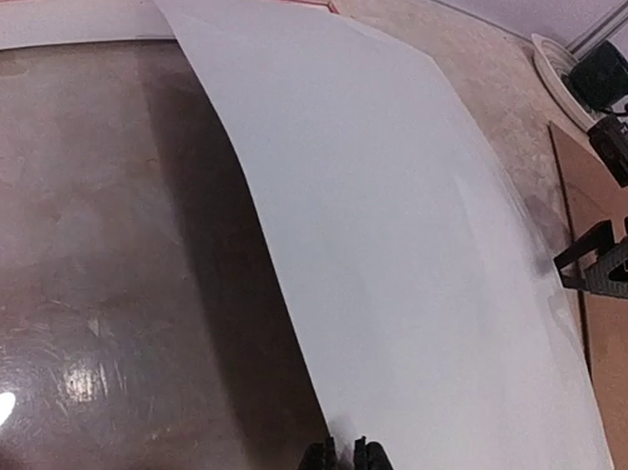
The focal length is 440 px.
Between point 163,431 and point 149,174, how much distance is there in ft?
0.420

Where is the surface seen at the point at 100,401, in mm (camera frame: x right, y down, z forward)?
(-91, 70, 163)

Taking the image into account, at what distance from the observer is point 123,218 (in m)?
0.204

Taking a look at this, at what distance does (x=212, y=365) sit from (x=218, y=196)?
0.090 m

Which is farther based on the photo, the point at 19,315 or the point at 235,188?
the point at 235,188

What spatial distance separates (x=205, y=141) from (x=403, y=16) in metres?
0.296

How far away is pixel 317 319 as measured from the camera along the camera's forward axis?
0.168m

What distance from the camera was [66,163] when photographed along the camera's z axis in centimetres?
20.2

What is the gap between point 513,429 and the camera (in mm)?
217

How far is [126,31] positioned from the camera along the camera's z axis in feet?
0.839

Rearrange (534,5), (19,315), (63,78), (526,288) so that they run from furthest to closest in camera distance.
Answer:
1. (534,5)
2. (526,288)
3. (63,78)
4. (19,315)

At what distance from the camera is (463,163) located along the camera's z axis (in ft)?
1.074

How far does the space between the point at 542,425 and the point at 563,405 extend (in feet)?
0.127

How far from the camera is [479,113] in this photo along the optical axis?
0.399 meters

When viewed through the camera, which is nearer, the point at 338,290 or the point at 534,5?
the point at 338,290

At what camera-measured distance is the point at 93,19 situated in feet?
0.815

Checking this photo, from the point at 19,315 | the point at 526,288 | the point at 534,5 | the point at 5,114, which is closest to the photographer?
the point at 19,315

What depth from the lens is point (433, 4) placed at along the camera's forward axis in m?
0.477

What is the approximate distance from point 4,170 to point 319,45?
8.31 inches

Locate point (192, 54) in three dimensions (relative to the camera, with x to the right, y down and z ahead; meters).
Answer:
(-0.065, -0.096, 0.216)

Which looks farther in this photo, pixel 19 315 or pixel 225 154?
pixel 225 154

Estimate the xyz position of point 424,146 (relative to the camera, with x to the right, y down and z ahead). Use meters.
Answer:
(0.076, -0.061, 0.294)

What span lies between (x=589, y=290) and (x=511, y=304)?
0.055 m
